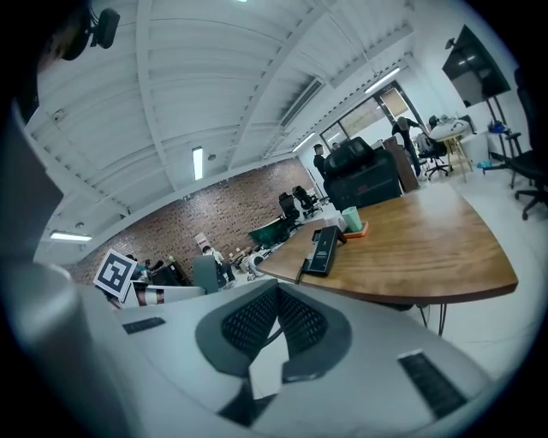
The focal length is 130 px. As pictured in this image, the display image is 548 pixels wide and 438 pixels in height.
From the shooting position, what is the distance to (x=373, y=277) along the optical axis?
0.840ft

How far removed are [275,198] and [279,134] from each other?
1990 millimetres

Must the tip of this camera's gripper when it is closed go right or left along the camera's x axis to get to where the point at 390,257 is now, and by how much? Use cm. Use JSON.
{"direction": "right", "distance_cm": 31.4}

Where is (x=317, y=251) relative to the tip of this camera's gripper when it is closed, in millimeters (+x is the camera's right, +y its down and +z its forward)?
(154, 68, 331)

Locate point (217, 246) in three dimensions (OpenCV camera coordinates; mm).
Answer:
(-1521, 756, 3140)

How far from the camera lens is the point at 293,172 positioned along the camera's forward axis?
499.2 cm

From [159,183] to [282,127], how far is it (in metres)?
3.316

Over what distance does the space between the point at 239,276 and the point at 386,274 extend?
2709 millimetres

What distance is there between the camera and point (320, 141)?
4.106m

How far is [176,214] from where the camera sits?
280.9 centimetres

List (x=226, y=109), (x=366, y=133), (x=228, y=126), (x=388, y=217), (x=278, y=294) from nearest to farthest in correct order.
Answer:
(x=278, y=294) < (x=388, y=217) < (x=226, y=109) < (x=228, y=126) < (x=366, y=133)

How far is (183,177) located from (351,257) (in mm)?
3637

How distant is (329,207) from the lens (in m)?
3.759

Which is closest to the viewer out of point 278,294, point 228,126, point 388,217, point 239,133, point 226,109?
point 278,294

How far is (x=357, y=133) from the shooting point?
3229mm

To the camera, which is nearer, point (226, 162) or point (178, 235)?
point (178, 235)

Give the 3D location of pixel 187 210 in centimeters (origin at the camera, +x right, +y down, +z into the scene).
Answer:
(-226.5, -17.9, 295.9)

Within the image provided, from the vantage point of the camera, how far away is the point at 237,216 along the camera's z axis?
3.577 metres

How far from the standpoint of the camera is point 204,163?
2843mm

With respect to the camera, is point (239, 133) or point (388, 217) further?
point (239, 133)

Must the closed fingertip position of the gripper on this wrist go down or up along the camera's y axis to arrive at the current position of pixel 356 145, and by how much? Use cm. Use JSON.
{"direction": "up", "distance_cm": 46.8}

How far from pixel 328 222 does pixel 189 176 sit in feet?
11.653

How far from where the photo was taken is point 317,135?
404.9 cm

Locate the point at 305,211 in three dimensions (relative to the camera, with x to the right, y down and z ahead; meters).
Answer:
(0.978, -0.200, 4.184)

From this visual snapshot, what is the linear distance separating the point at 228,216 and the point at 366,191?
10.947 feet

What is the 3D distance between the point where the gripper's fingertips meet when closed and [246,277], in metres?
2.516

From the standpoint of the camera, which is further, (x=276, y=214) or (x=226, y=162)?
(x=276, y=214)
